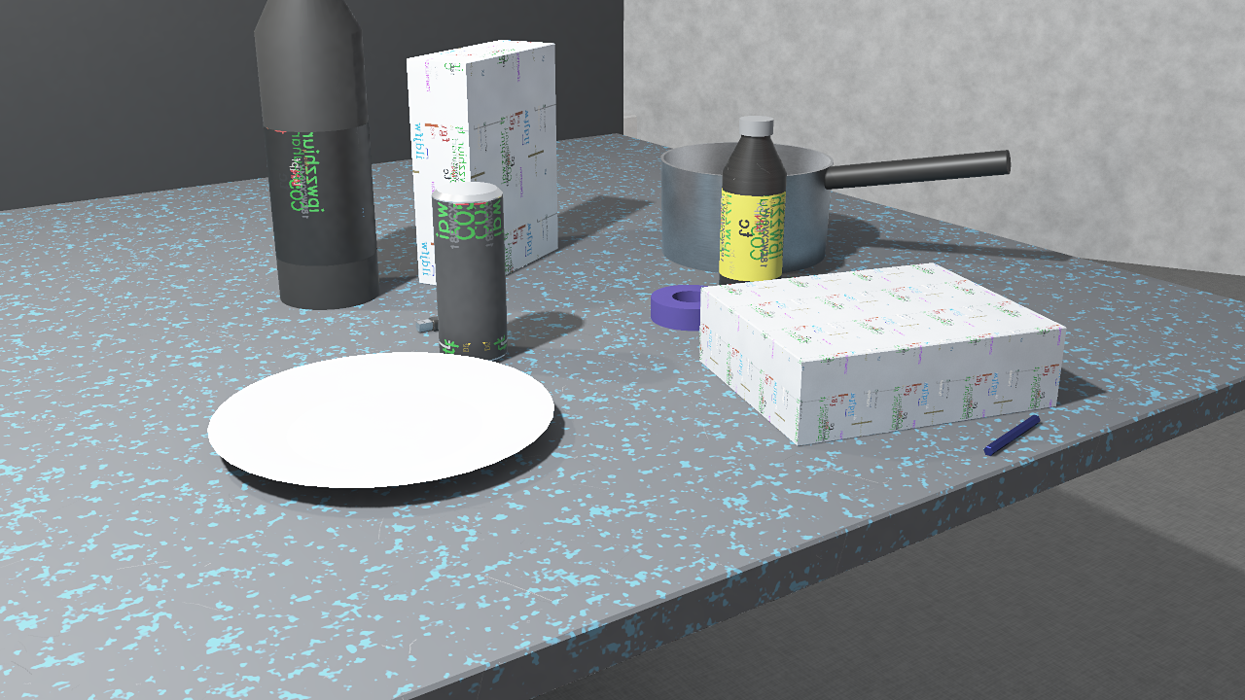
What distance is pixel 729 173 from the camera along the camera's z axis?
109.3 cm

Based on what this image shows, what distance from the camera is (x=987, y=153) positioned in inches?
44.03

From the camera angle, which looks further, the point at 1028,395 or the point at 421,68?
the point at 421,68

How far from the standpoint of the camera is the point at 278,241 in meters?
1.08

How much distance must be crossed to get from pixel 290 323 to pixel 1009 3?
10.704ft

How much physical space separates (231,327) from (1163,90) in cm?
335.9

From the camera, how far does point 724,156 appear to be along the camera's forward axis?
4.286 ft

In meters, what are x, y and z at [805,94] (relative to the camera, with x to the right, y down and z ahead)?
(0.609, -0.847, 4.124)

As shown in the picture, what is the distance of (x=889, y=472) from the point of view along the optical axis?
78.4 cm

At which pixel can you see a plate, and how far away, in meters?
(380,420), 0.847 meters

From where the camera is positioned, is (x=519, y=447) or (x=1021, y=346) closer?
(x=519, y=447)

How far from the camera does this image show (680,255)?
3.970 ft

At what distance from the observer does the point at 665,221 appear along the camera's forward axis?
1.22m

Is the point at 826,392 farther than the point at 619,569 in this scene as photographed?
Yes

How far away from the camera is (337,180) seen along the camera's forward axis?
1.05 m

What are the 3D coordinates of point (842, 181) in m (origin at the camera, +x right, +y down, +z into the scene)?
(0.209, -0.160, 1.179)

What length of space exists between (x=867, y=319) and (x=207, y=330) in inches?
21.25

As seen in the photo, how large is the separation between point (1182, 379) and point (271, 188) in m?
0.75
